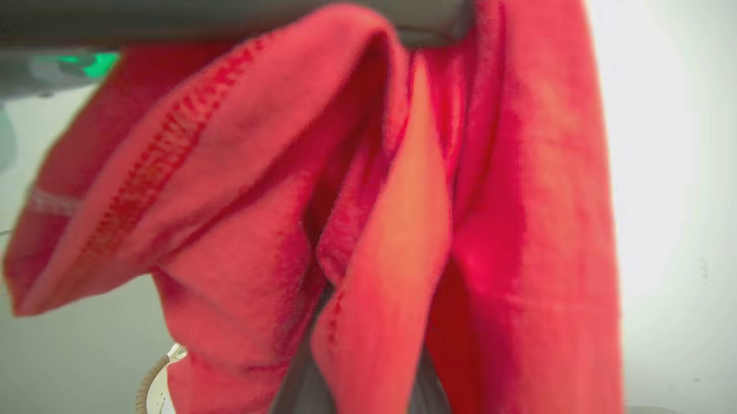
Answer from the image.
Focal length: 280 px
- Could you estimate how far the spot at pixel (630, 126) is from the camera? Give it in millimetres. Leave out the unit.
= 424
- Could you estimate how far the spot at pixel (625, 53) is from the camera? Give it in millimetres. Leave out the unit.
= 402
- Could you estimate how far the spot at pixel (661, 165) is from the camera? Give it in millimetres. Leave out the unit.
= 410
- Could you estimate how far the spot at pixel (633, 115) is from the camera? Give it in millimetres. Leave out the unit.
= 418
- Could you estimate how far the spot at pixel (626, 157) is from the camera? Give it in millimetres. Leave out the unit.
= 439
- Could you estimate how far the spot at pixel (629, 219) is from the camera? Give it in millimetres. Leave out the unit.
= 459
